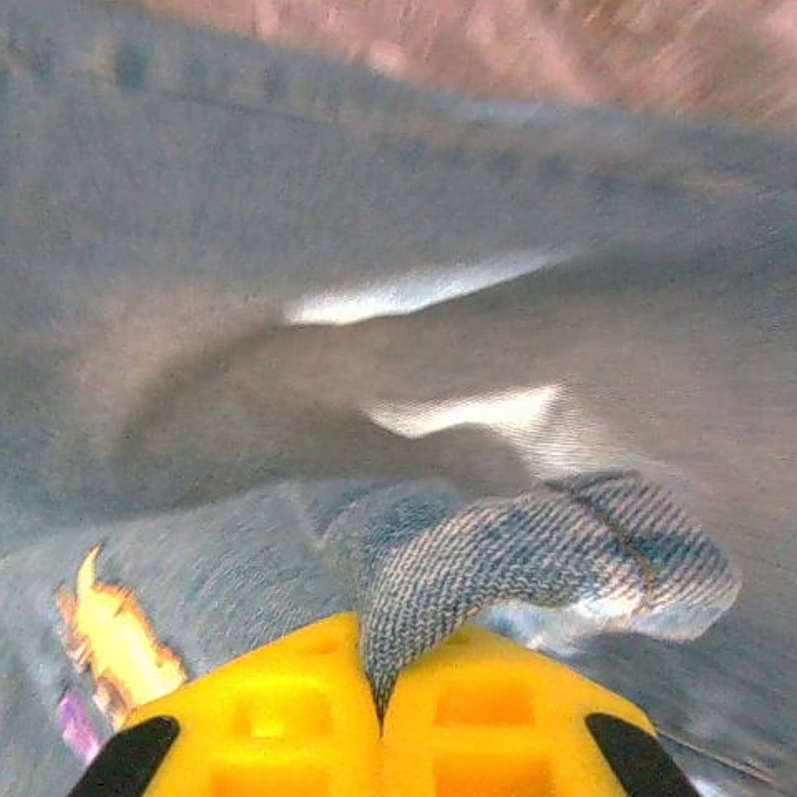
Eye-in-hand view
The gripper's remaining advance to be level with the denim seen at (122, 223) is 238 mm.
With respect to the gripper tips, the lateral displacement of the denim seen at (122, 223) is 117 mm left.
